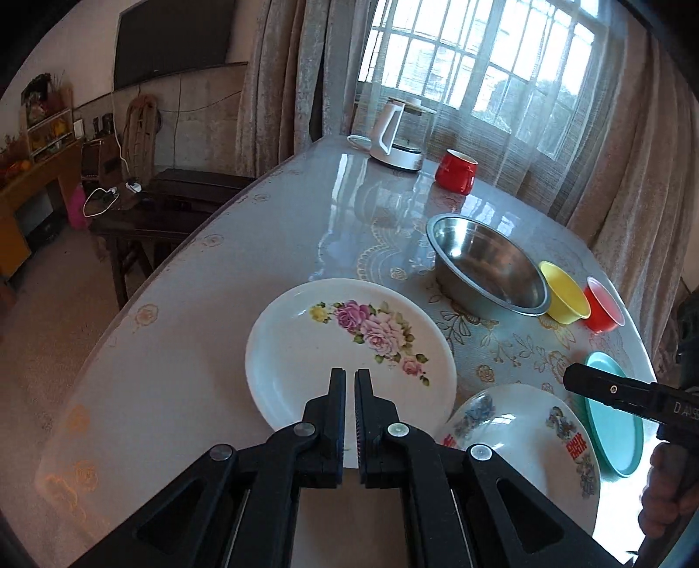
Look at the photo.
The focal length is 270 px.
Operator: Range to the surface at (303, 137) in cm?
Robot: From the lens, the surface at (303, 137) is about 83.7 centimetres away.
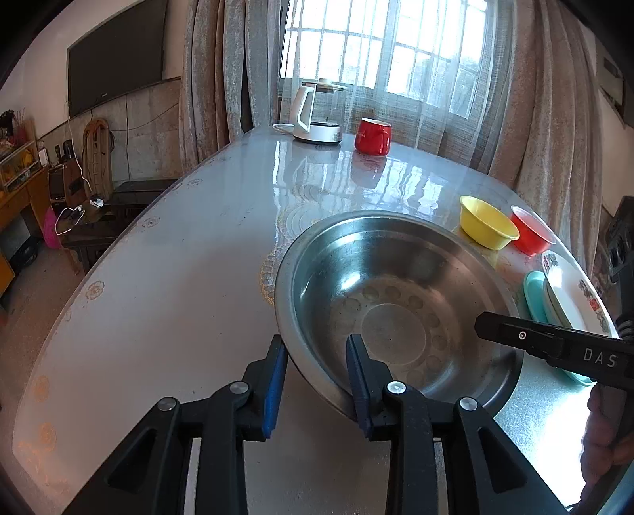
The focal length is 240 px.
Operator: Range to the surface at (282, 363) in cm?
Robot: From the lens, the surface at (282, 363) is about 10.2 centimetres away.
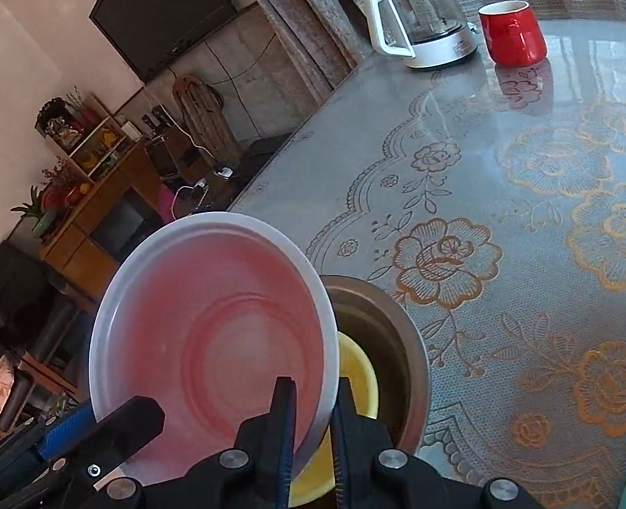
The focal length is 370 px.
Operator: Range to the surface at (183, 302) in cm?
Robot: From the lens, the surface at (183, 302) is about 16.6 centimetres away.
